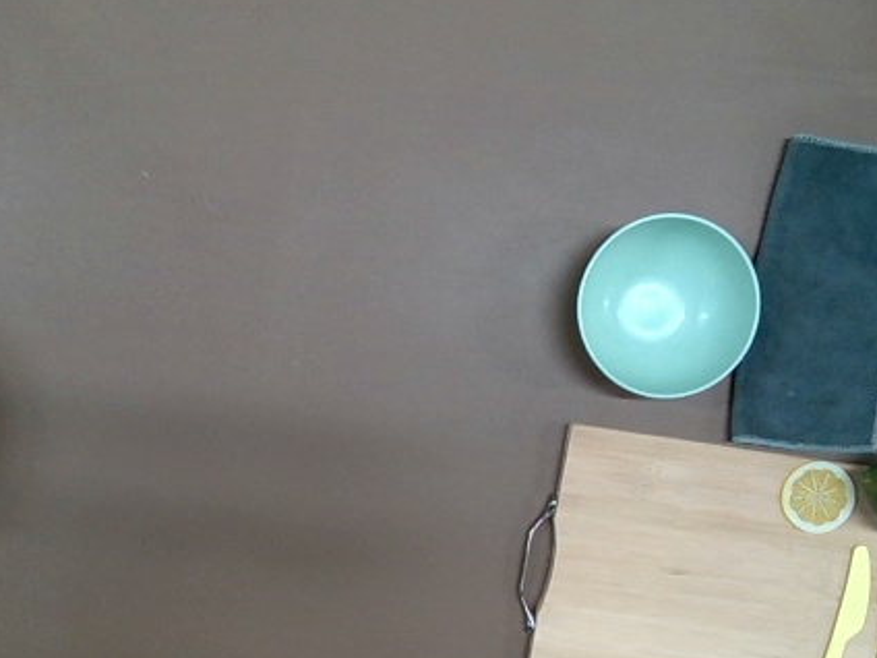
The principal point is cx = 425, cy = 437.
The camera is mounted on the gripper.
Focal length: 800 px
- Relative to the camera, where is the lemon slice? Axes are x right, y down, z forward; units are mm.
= (313, 48, 634)
